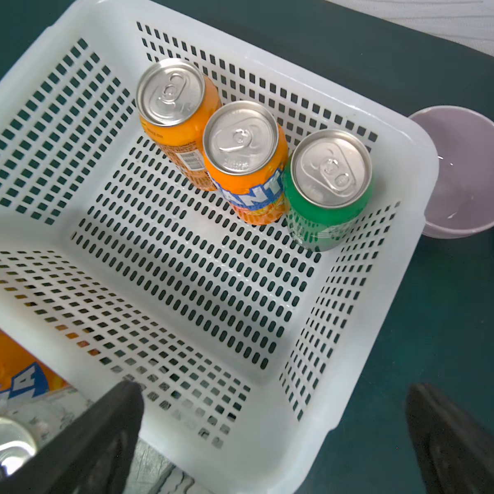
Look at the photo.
1. End effector frame, image vertical: up or down toward the orange can seen at column 179, row 100? Answer in JSON.
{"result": "up"}
2. to point at the green Sprite can seen at column 327, row 179 how must the gripper move in left right and up down
I need it in cm. Answer in JSON. Use signs: + is right and up.
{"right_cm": 3.9, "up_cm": 3.9}
3. How far must you still advance to be level with the orange can seen at column 179, row 100? I need it in cm. Answer in JSON.
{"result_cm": 16.9}
4. How far forward, along the gripper's axis, is the green Sprite can seen at column 327, row 179 from the tips of the jaws? I need it in cm. Answer in JSON.
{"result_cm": 12.4}
5. Q: lateral offset of the orange can seen at column 179, row 100 from the end effector's fingertips. I need it in cm. Answer in JSON. Positive means right.
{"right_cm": -6.9}
